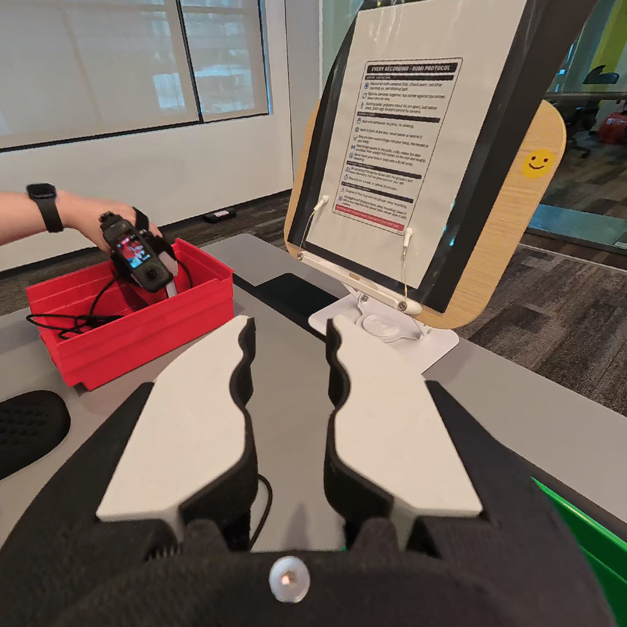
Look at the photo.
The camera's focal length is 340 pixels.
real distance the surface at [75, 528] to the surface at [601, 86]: 3697 mm.
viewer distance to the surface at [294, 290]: 730 mm.
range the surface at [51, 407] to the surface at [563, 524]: 572 mm.
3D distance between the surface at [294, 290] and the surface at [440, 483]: 672 mm.
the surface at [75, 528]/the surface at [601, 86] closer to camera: The surface at [75, 528].
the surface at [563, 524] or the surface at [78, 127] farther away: The surface at [78, 127].
